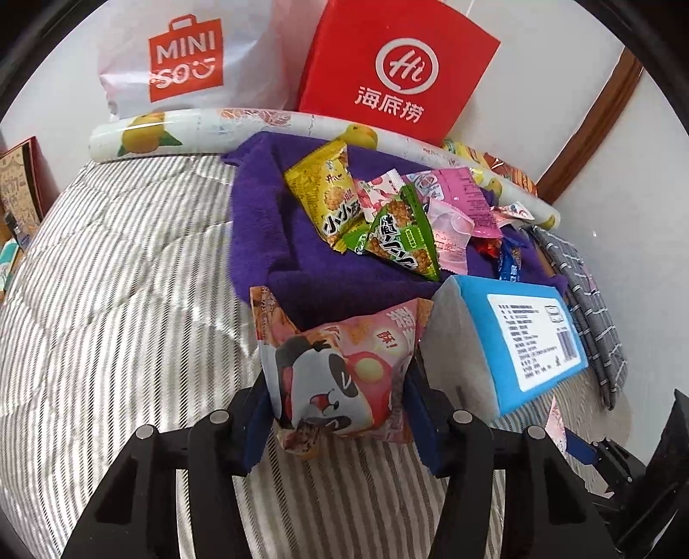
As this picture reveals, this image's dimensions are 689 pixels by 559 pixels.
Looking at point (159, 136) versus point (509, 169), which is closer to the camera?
point (159, 136)

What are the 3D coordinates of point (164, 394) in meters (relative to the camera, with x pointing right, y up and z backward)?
(-0.095, -0.052, -0.114)

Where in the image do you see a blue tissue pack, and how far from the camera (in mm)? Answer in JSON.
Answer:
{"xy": [508, 340], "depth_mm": 129}

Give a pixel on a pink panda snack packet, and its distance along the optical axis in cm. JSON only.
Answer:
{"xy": [340, 379], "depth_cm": 8.1}

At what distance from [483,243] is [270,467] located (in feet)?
0.937

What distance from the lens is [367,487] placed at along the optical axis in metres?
0.116

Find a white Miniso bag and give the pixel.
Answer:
(181, 65)

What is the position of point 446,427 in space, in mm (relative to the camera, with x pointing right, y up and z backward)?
(33, -39, -70)

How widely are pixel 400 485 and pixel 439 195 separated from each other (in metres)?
0.251

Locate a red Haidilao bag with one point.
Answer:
[396, 73]

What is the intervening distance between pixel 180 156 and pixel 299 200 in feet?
0.571

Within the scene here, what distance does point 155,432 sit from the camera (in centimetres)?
6.0

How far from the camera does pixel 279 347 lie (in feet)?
0.272

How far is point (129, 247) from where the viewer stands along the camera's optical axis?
15.5 centimetres

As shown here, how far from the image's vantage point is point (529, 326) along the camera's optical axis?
0.143 metres

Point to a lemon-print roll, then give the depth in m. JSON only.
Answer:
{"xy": [172, 133], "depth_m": 0.197}

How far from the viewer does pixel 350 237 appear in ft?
0.689

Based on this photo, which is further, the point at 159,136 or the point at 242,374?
the point at 159,136

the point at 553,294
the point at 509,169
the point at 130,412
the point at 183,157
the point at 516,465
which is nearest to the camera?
the point at 516,465

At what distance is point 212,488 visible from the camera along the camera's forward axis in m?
0.045

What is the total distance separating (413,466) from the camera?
12.9 cm

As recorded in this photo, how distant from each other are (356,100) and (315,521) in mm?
409

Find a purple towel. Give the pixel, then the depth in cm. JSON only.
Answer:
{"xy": [267, 241], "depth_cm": 14.4}
